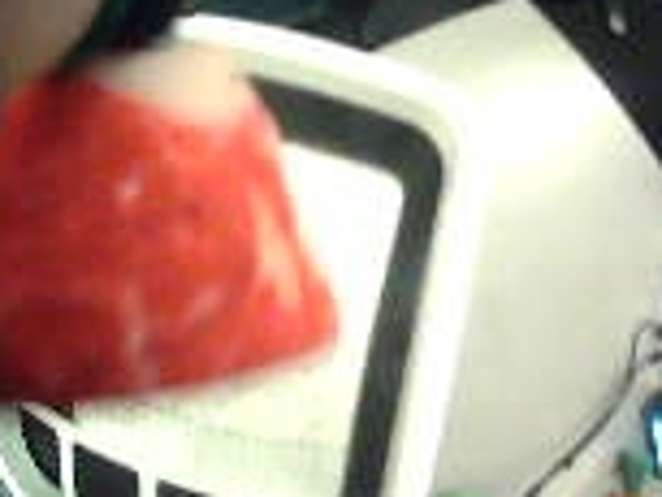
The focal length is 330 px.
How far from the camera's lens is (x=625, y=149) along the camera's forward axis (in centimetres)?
32.3

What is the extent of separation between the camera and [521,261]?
1.018 feet

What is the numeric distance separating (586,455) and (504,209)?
1.071ft

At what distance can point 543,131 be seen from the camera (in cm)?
33.0

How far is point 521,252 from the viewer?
12.26 inches

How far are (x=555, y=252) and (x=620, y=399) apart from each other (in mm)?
209

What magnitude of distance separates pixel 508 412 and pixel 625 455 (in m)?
0.224

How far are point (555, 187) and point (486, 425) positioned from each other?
0.278 metres

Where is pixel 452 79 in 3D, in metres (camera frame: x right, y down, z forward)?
(0.140, -0.203, 0.345)

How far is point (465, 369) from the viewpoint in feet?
0.972

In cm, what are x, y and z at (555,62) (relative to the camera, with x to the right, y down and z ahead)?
(30.3, -26.2, 34.3)

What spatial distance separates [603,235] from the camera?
0.311m

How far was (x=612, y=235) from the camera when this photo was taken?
0.311 metres

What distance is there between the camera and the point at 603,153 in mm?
324

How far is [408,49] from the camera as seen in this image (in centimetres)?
35.4

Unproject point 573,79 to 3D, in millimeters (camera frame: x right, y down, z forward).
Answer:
(327, -237, 339)

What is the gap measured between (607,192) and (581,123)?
3.88 inches

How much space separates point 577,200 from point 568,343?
17.0 cm
